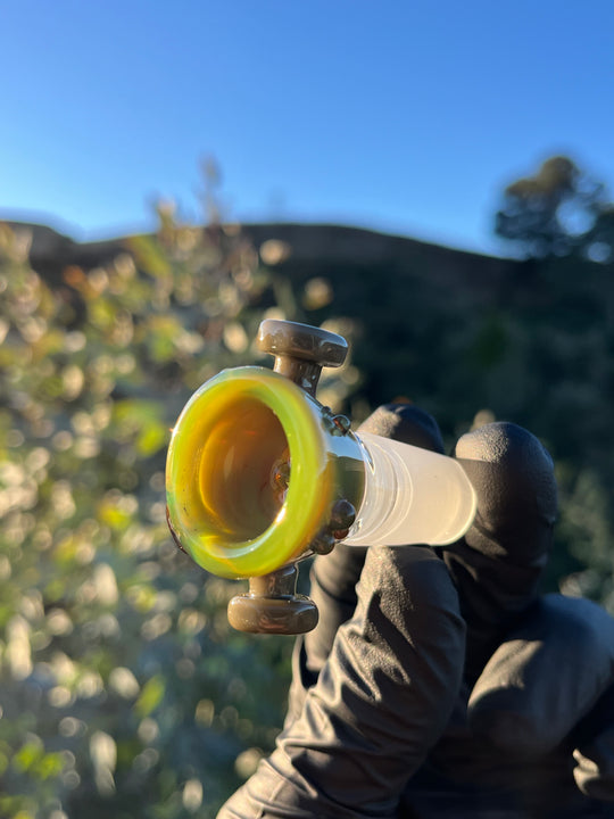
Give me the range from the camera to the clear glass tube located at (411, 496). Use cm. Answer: I'd say 18 cm.
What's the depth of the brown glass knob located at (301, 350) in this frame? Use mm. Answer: About 172 mm from the camera.
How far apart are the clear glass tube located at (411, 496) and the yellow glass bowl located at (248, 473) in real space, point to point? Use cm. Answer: They're about 3 cm apart.
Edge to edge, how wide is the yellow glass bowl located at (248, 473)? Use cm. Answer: Something like 3 cm.
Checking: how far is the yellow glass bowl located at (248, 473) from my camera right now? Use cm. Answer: The yellow glass bowl located at (248, 473) sits about 17 cm away.
